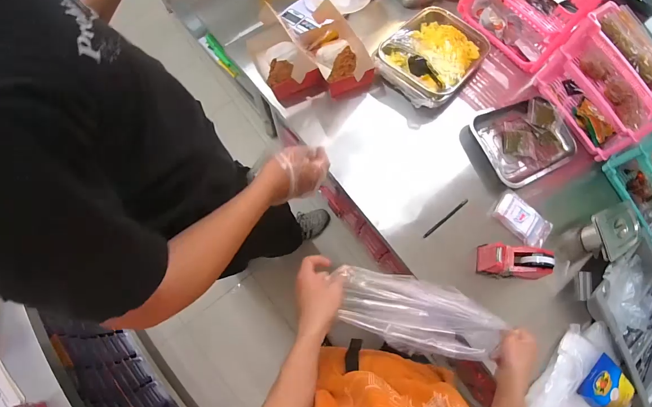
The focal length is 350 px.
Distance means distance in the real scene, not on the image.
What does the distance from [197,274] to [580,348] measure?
30.81 inches

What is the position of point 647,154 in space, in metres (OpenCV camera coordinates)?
(0.782, -0.157, 0.570)

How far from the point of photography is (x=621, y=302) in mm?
558

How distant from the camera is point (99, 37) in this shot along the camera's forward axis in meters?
0.239

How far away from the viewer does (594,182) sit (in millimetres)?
753

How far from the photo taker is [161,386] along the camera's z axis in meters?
1.181

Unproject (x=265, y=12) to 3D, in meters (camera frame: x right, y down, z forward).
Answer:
(-0.174, -0.523, 0.828)

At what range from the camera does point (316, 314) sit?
0.465m

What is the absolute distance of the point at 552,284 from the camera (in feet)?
2.239

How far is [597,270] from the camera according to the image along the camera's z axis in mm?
651

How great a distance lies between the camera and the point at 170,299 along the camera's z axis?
1.186 ft

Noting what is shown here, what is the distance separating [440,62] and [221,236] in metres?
0.675

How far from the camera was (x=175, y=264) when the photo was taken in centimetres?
37.3

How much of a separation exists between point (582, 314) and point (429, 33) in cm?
83.3

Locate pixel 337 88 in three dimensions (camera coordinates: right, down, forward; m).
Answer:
(0.023, -0.269, 0.773)
